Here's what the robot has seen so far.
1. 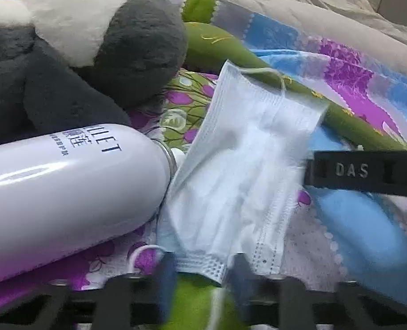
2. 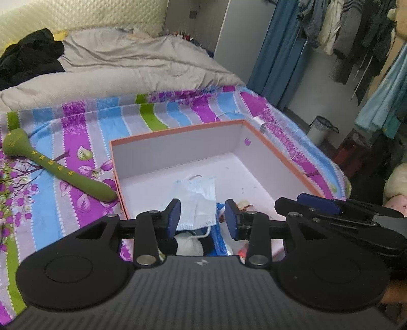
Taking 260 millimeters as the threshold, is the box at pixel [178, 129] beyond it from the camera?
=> yes
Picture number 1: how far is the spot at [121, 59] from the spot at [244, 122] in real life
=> 91 millimeters
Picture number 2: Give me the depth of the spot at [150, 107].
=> 593 millimeters
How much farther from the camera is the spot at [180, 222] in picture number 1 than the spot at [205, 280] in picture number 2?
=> 116 millimeters
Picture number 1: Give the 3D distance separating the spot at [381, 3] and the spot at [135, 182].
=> 2118 millimeters
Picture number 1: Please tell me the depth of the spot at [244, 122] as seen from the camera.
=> 220 millimeters
